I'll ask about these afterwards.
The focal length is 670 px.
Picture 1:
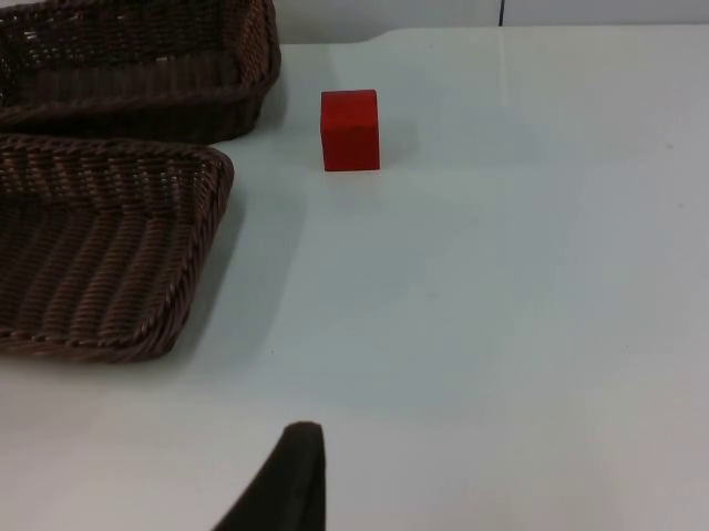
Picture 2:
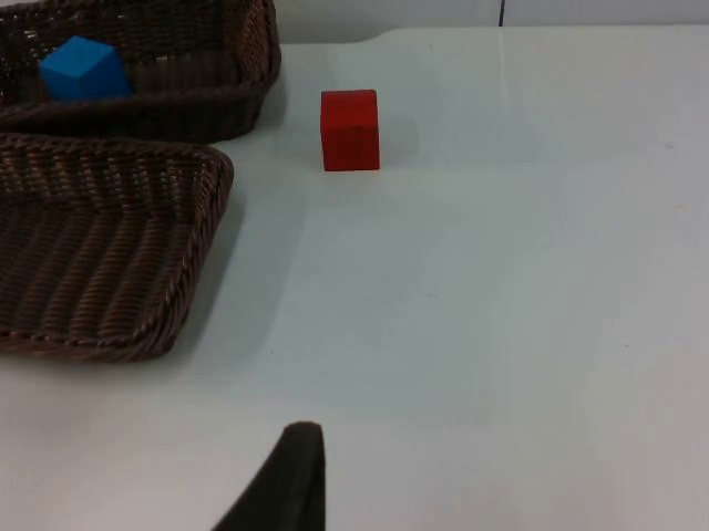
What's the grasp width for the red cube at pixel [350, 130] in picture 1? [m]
0.048

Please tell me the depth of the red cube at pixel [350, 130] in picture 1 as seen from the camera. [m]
0.556

